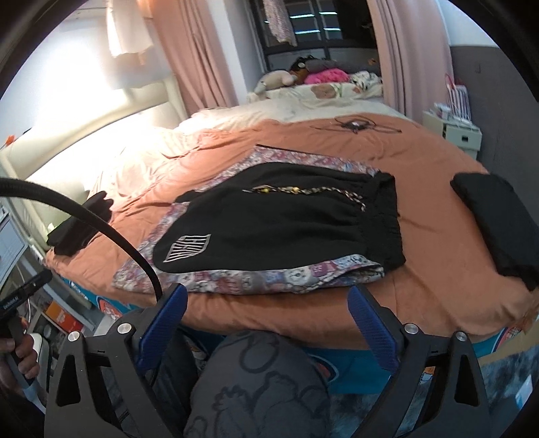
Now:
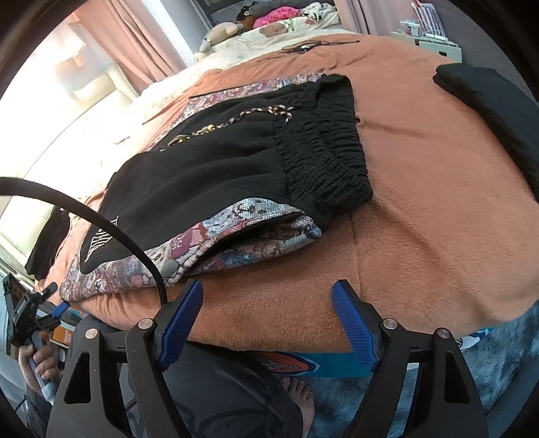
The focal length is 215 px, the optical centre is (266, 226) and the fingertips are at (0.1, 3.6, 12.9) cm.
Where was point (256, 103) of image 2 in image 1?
[332, 182]
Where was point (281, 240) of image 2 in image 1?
[369, 276]
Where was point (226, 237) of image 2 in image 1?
[350, 270]
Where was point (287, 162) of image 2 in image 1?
[366, 237]
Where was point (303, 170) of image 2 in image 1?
[376, 244]
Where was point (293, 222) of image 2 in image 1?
[376, 268]
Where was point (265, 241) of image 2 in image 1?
[362, 275]
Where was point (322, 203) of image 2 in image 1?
[386, 262]
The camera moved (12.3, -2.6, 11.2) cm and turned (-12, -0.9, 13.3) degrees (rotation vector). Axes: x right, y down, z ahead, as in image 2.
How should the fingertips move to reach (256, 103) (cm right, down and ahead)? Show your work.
Match in image 1: (332, 182)
Lens distortion: too large to triangulate
Estimated depth ≈ 27.7 cm
Right of the camera ≈ -1.6 cm
Down from the camera ≈ -18.0 cm
Offset = (right, down, depth) - fingertips = (-1.6, -18.0, 27.7) - (0.1, 3.6, 12.9) = (-1.7, -21.6, 14.8) cm
Between the fingers? no
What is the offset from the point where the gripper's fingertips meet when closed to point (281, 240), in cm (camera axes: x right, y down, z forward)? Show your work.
Match in image 1: (369, 276)
Lens distortion: too large to triangulate
Estimated depth ≈ 12.4 cm
Right of the camera = (x - centre x) · depth / focal length = (281 - 266) · 12.4 / 215 = 0.9 cm
Down from the camera = (y - centre y) · depth / focal length = (240 - 226) · 12.4 / 215 = 0.8 cm
Offset = (right, down, depth) - fingertips = (0.9, 0.8, 12.4) - (0.1, 3.6, 12.9) = (0.8, -2.8, -0.5) cm
Between the fingers? no
